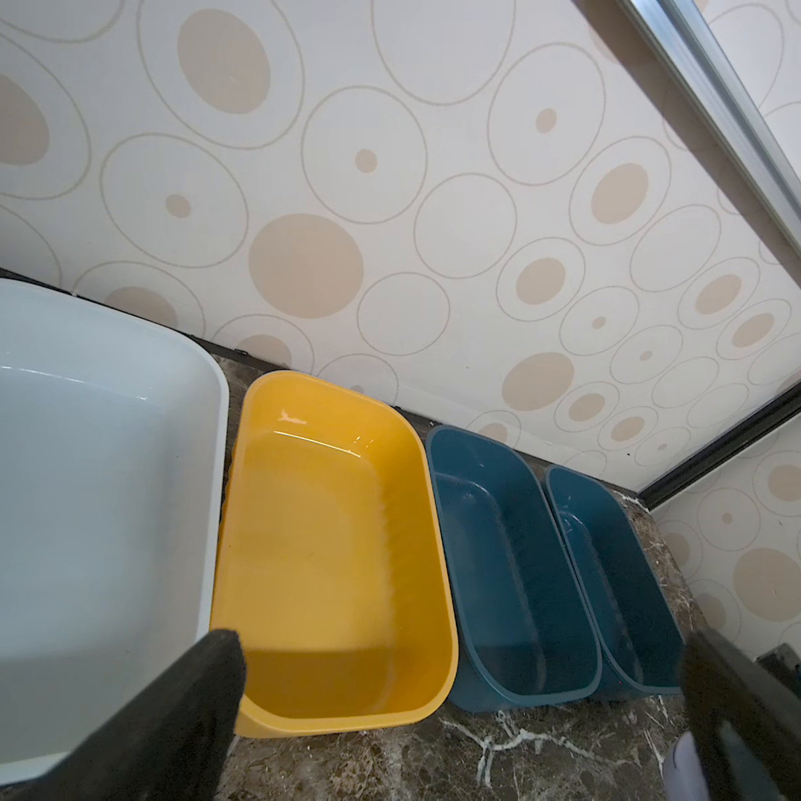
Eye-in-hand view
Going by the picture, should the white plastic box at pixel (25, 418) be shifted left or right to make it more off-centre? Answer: left
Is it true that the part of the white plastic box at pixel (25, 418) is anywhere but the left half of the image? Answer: no
